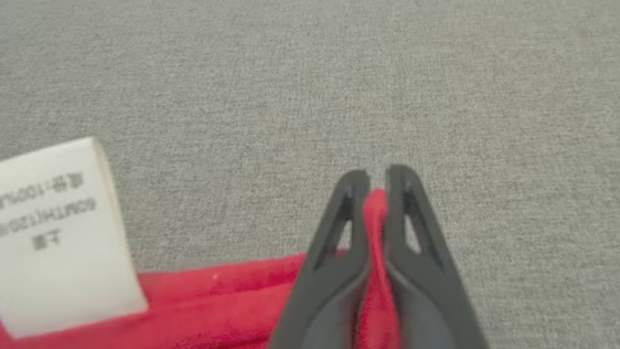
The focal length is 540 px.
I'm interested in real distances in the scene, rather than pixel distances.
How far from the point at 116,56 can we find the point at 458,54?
0.17 meters

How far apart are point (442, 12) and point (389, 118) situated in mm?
88

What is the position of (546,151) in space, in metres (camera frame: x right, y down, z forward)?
(0.088, -0.008, 0.196)

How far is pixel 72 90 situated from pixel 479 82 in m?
0.19

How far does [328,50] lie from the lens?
259 millimetres

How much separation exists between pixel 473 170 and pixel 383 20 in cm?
11.2

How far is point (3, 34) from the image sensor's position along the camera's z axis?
324 millimetres

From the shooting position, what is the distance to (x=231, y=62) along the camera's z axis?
0.26m

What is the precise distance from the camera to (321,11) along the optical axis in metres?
0.29

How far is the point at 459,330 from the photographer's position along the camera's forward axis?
0.07 meters

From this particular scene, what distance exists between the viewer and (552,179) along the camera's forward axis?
0.615 feet

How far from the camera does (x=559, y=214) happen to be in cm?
17.8

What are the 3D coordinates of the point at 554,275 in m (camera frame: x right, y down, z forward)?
(0.074, 0.031, 0.165)

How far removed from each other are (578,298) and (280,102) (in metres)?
0.14

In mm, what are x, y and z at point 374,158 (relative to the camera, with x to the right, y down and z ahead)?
(24, -6, 204)

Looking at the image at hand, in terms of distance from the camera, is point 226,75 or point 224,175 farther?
point 226,75

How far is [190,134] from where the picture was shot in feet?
0.75

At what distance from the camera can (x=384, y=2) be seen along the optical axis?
0.29 m

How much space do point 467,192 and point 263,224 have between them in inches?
2.79
